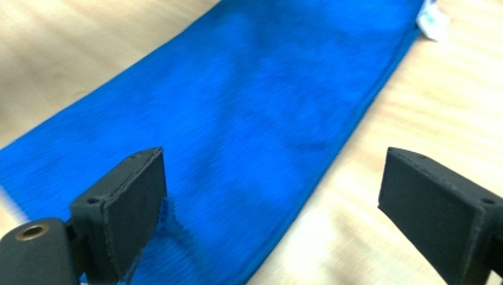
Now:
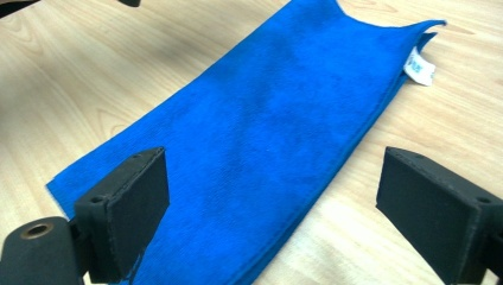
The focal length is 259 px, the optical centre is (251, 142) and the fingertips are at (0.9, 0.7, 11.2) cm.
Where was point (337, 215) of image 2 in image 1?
[350, 182]
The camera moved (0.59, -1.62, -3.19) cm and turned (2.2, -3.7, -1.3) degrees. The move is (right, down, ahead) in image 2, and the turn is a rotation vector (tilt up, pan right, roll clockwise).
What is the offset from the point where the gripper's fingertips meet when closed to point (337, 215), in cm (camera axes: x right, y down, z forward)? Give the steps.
In image 1: (350, 182)
Lens distortion: small
With the camera's turn undone = (350, 182) rotated by (-2.2, 3.7, 1.3) degrees = (369, 196)
Parallax in x = 369 - 337 = 32 px
Pixels from centre = 369 - 251 = 118 px
Depth = (focal length * move right - pixels from centre * move ahead) / parallax = (259 * 0.59 - 118 * (-3.19)) / 32 = (152.81 - (-376.42)) / 32 = 529.23 / 32 = 16.5 cm
Right of the camera = (x - centre x) * depth / focal length = (337 - 251) * 16.5 / 259 = 5.5 cm
Down from the camera = (y - centre y) * depth / focal length = (215 - 142) * 16.5 / 259 = 4.7 cm
Offset = (right, down, depth) - fingertips = (5.5, 4.7, 16.5) - (0.9, 0.7, 11.2) = (4.6, 4.0, 5.3) cm
Would the fingertips close on that exact spot? no
